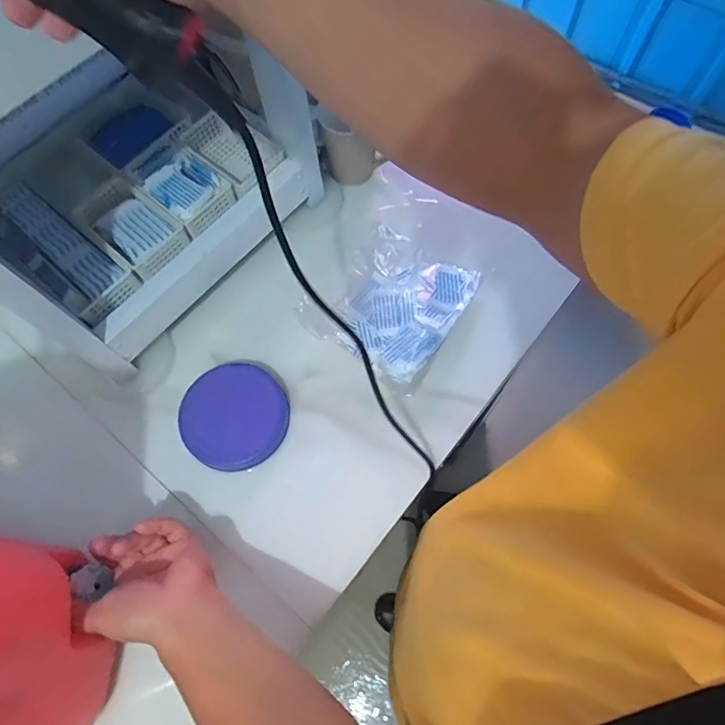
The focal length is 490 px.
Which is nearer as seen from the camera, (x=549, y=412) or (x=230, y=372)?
(x=230, y=372)

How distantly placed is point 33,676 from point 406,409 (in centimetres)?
39.6

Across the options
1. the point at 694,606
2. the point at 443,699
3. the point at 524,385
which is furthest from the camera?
the point at 524,385

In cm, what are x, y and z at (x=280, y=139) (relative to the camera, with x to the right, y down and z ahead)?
(-10.0, -27.1, 59.6)

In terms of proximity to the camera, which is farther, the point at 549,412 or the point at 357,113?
the point at 549,412

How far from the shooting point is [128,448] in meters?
0.549

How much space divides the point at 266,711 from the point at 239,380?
0.317m

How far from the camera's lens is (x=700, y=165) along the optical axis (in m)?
0.243

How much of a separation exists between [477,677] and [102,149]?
67.8 centimetres

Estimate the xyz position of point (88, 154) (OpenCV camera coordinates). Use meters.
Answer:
(-0.337, -0.257, 0.602)

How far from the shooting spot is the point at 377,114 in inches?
10.93

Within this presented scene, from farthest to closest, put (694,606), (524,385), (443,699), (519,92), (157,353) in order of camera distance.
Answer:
(524,385), (157,353), (443,699), (519,92), (694,606)

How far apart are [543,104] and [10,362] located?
25.73 inches

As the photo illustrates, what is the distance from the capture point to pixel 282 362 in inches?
22.68

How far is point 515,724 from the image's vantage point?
283mm

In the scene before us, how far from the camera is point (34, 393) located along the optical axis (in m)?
0.591

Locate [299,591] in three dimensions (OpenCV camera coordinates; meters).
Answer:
(-0.063, 0.229, 0.489)

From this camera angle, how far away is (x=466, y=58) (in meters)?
0.251

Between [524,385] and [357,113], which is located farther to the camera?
[524,385]

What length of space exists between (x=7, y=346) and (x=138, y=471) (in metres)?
0.253

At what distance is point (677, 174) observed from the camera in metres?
0.247

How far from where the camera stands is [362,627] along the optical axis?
1.246 meters
